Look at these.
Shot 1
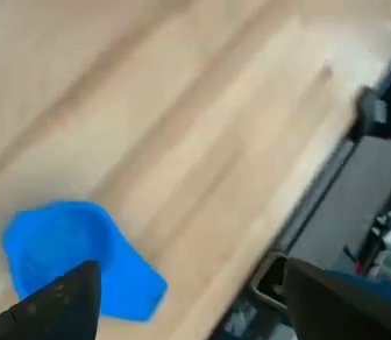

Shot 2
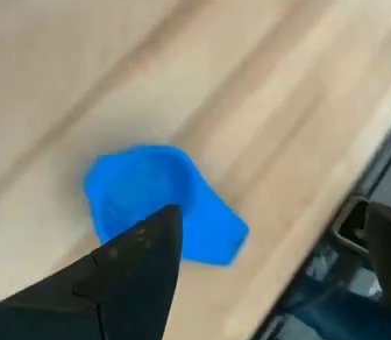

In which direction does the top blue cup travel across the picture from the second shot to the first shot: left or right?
Left.
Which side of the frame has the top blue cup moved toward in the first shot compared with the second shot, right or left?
Left.
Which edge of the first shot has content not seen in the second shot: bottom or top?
Top.
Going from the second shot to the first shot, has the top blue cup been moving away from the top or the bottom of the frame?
The top.
